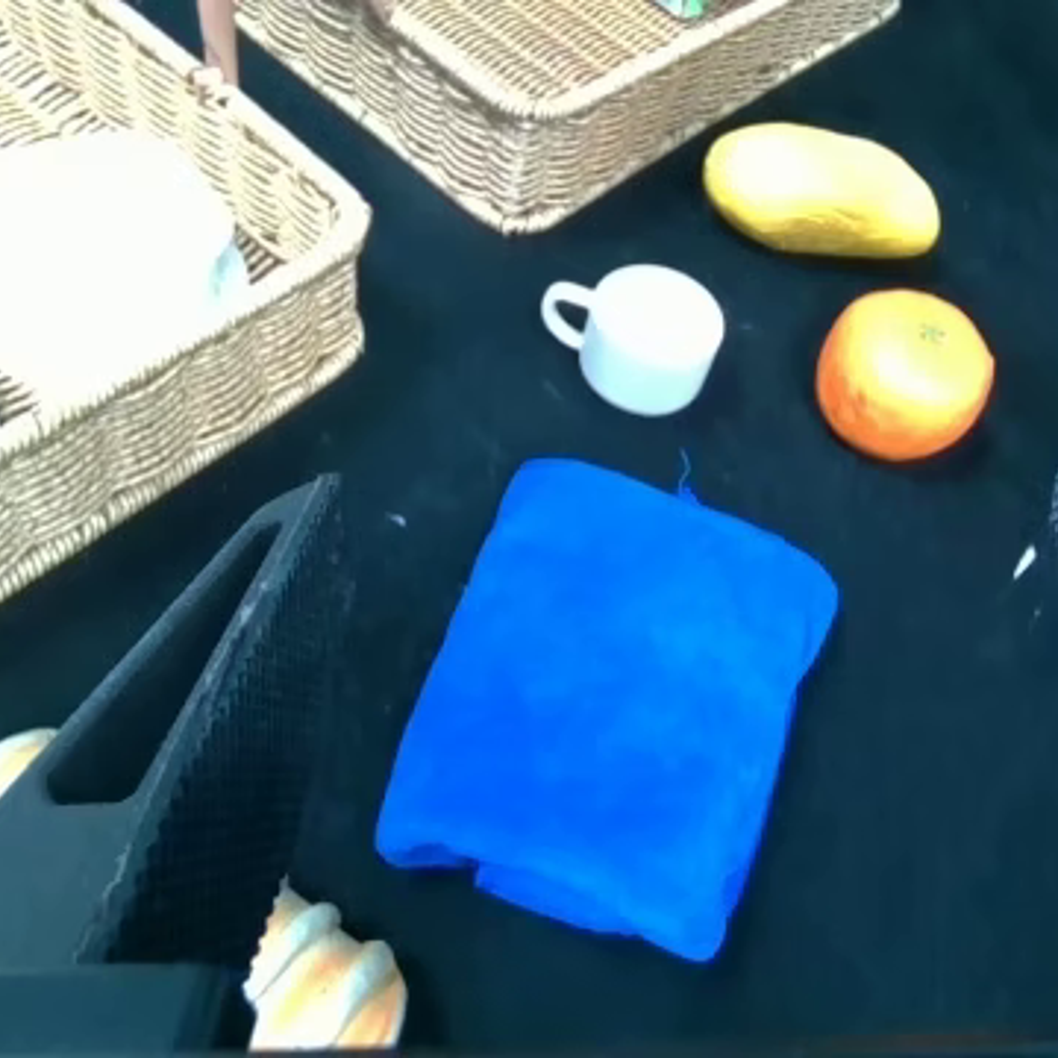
How wide must the gripper open to fit around the cloth at (618,706)? Round it.
=> ~12 cm
I'd like the distance from the camera to the cloth at (618,706). Round it.
=> ~30 cm
